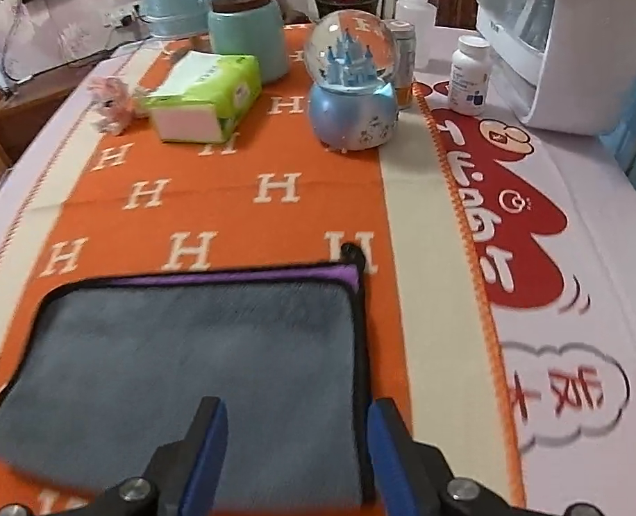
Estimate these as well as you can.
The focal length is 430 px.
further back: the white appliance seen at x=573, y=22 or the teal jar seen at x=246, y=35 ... The teal jar
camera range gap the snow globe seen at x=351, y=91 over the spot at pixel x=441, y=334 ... 4 in
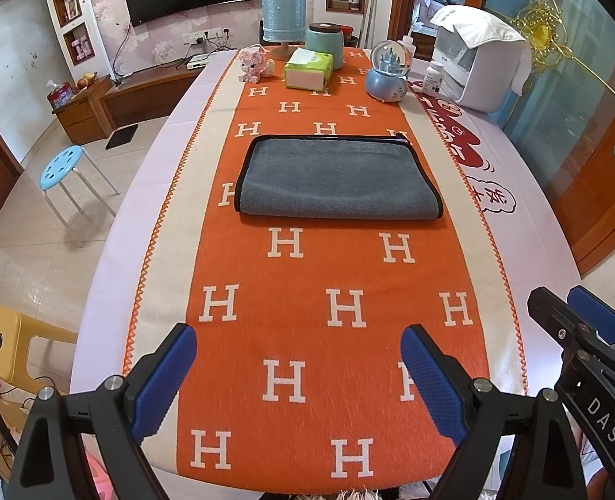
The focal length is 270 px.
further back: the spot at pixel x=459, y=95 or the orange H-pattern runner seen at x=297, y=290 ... The spot at pixel x=459, y=95
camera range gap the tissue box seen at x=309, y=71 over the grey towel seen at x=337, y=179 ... 5 in
